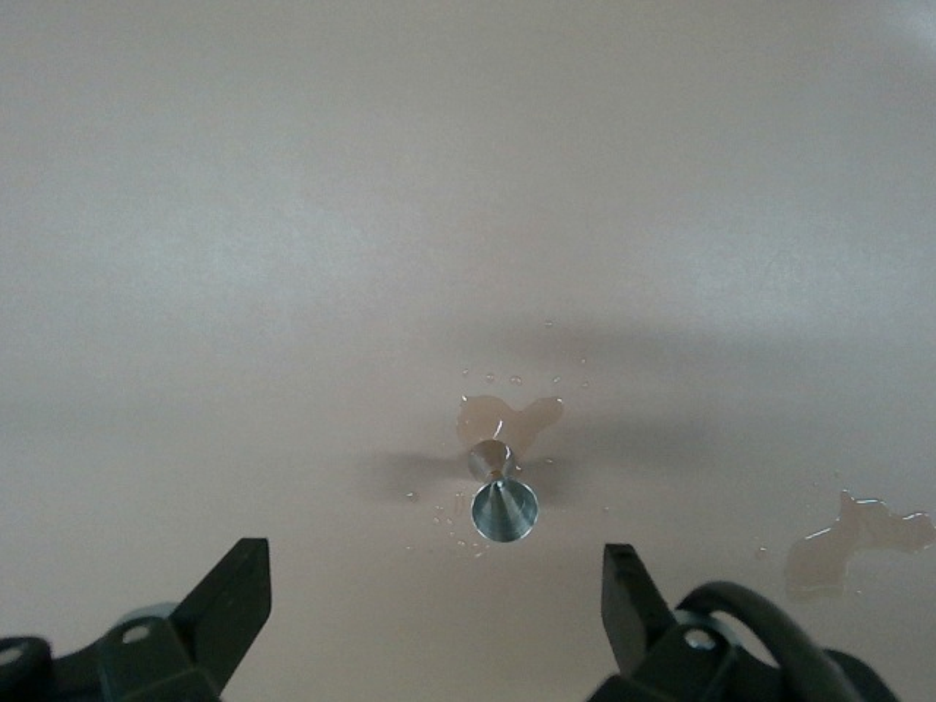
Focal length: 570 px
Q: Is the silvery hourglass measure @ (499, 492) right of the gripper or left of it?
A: Right
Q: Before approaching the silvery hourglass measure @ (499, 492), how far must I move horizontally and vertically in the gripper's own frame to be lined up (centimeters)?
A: Right by 2.9cm / down by 5.6cm
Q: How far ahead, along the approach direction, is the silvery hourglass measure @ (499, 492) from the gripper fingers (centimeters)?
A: About 24.0cm
